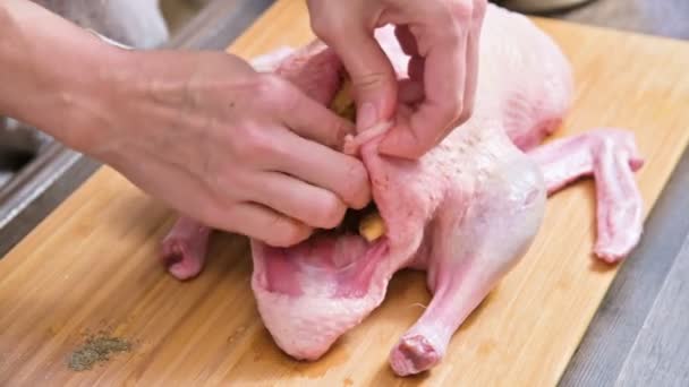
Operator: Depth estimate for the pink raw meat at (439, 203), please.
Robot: Roughly 94.2 cm.
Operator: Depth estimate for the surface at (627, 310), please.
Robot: Roughly 95.5 cm.
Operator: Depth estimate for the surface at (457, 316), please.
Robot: Roughly 92.0 cm.
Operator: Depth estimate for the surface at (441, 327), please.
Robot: Roughly 91.2 cm.
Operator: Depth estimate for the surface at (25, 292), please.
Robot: Roughly 99.2 cm.
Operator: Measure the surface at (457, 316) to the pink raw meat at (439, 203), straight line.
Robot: It comes to 7.7 cm.
